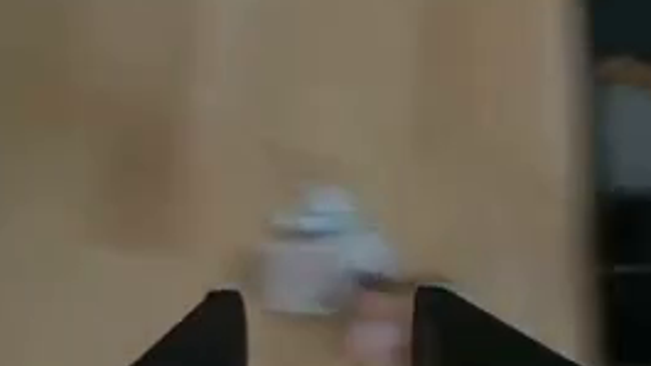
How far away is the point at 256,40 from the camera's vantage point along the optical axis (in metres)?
0.412

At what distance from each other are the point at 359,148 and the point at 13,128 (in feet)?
0.577

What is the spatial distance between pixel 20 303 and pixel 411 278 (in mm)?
195

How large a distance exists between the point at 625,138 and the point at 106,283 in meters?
1.461

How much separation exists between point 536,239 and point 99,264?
0.250 meters

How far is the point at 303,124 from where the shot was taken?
41.3 cm

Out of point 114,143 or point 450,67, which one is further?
point 450,67

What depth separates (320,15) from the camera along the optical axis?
434 mm

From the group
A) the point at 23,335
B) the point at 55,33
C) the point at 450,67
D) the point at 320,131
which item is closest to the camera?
the point at 23,335

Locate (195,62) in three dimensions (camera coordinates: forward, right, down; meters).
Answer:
(0.393, -0.065, -0.060)

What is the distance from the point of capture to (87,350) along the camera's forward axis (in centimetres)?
33.5

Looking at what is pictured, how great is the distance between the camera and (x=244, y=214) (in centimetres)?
38.5

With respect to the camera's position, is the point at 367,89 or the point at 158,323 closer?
the point at 158,323

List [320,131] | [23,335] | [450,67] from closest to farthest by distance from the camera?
[23,335] → [320,131] → [450,67]

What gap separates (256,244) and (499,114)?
178 mm

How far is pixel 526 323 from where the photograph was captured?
44.7 centimetres

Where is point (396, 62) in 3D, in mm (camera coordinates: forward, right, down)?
(450, 39, -67)

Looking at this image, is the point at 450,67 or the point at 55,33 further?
the point at 450,67

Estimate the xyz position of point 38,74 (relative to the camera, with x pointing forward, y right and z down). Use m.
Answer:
(0.354, -0.132, -0.049)

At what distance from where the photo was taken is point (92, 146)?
35.8cm

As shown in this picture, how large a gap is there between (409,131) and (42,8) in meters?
0.202

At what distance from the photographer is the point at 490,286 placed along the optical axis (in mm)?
441

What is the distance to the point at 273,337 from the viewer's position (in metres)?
0.376
